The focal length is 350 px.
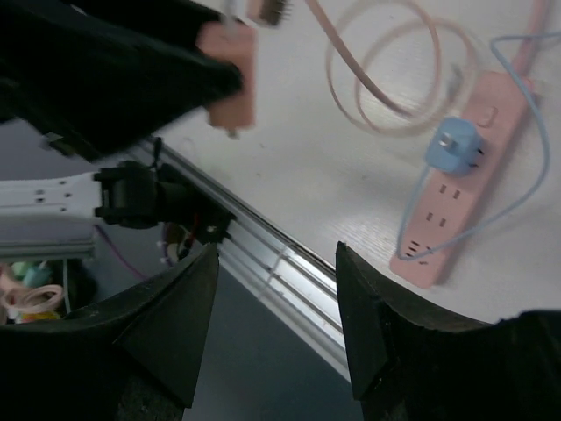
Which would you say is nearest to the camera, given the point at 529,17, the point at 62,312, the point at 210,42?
the point at 210,42

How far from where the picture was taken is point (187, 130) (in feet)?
1.951

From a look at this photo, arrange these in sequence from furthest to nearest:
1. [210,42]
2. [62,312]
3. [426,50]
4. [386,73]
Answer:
[62,312], [386,73], [426,50], [210,42]

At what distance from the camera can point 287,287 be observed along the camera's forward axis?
0.449 meters

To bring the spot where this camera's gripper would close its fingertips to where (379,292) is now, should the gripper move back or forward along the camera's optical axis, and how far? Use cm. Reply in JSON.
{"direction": "back", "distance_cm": 5.9}

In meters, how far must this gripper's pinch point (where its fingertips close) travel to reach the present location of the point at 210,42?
0.106

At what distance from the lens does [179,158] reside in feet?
1.988

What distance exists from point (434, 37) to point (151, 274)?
0.579 m

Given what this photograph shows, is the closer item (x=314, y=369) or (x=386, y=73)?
(x=386, y=73)

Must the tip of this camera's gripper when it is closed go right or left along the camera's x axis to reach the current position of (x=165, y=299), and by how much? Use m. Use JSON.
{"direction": "left", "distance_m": 0.026}

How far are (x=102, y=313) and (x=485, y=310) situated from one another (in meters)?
0.333

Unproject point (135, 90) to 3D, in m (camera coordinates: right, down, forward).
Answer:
(-0.071, -0.055, 0.159)

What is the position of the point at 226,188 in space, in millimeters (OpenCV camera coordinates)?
(-93, -32, 530)

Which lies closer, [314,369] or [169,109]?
[169,109]

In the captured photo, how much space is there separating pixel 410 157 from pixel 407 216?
6.2 centimetres

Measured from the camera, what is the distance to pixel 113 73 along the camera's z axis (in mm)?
152

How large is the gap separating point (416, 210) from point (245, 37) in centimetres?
23.1

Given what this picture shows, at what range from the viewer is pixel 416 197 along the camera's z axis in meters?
0.355

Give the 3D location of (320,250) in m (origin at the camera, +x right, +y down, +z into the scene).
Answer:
(0.040, 0.051, 0.423)

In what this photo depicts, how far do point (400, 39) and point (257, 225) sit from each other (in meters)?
0.290

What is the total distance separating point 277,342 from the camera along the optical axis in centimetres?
45.3

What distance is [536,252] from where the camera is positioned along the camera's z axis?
292mm

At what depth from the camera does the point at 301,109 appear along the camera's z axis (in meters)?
0.450

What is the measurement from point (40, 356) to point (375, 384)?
2.65 inches

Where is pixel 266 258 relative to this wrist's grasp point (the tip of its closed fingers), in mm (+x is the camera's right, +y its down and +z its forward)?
(-24, 49, 323)

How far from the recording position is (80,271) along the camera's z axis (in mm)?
778

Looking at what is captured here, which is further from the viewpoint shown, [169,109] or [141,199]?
[141,199]
